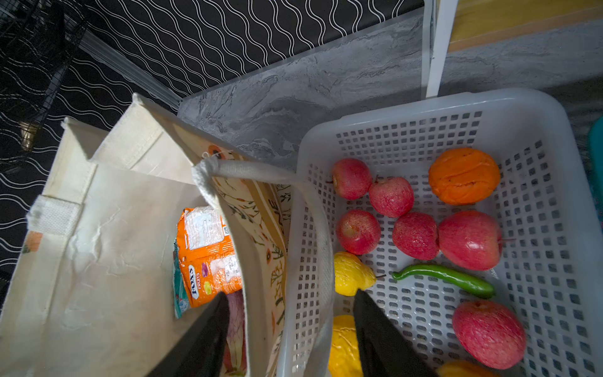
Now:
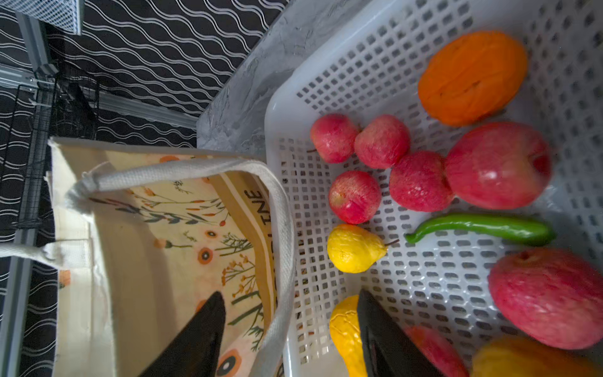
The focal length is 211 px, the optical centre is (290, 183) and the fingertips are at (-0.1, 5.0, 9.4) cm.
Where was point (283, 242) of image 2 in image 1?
[324, 258]
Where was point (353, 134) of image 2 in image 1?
[370, 181]
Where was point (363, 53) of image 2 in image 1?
[402, 129]
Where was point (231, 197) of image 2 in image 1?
[261, 203]
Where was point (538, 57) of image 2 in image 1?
[507, 180]
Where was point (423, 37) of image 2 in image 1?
[443, 137]
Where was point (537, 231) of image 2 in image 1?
[487, 288]
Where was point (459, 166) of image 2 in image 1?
[454, 233]
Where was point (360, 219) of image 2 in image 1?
[362, 252]
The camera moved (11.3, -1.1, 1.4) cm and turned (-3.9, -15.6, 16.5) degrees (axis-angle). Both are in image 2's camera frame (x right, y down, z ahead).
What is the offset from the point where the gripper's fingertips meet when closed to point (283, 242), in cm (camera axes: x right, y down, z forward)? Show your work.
Same point in image 1: (324, 258)
Lens distortion: small
Corrected for the turn = (324, 258) rotated by (3.9, 15.6, -16.5) degrees = (405, 227)
Shift in x = 405 - 283 = 122 px
Pixels from centre = 405 - 290 = 115 px
Depth = (focal length × move right - pixels from centre × move ahead) / shift = (211 × 11.3 - 115 × 1.4) / 122 = (2384.3 - 161) / 122 = 2223.3 / 122 = 18.2 cm
Right of the camera ≈ -0.6 cm
Down from the camera ≈ 4.8 cm
Offset = (right, down, depth) - fingertips = (-0.6, 4.8, 18.2) - (-0.1, 5.0, 9.4) = (-0.5, -0.2, 8.8) cm
Is that point where the fingertips would close? no
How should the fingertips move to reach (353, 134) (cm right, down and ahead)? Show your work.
Same point in image 1: (370, 181)
Lens distortion: small
Corrected for the turn = (370, 181) rotated by (3.9, 15.6, -16.5) degrees = (438, 130)
Shift in x = 438 - 353 = 85 px
Pixels from centre = 438 - 290 = 148 px
Depth = (focal length × move right - pixels from centre × move ahead) / shift = (211 × 11.3 - 148 × 1.4) / 85 = (2384.3 - 207.2) / 85 = 2177.1 / 85 = 25.6 cm
Right of the camera ≈ 7.6 cm
Down from the camera ≈ -5.6 cm
Offset = (right, down, depth) - fingertips = (7.6, -5.6, 25.6) - (-0.1, 5.0, 9.4) = (7.7, -10.6, 16.2) cm
Is that point where the fingertips would close? no
